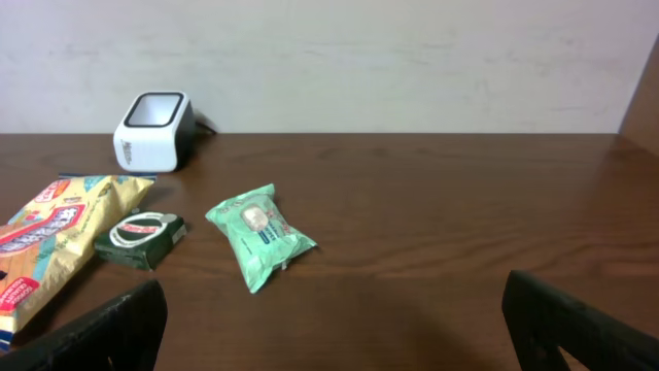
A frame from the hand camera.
(1) If the mint-green packet at (x=266, y=241)'s image x-coordinate (increasing rightward) were mistakenly reported using the small dark green packet at (x=140, y=240)'s, would the value be too large or too small?
Solution: too small
(2) If you nudge a selection box from the white barcode scanner to the mint-green packet at (x=266, y=241) on this image using arrow keys, do you press right or left?
Solution: right
(3) Pushing it toward the image centre, which direction does the white barcode scanner go: left or right?
Solution: right
(4) In the camera image, if the gripper moves a little to the left, is it moving toward or away from the yellow wipes pack?
Solution: toward
(5) If the camera fired its flash, would the white barcode scanner catch more of that light than the mint-green packet at (x=266, y=241)?
Solution: no
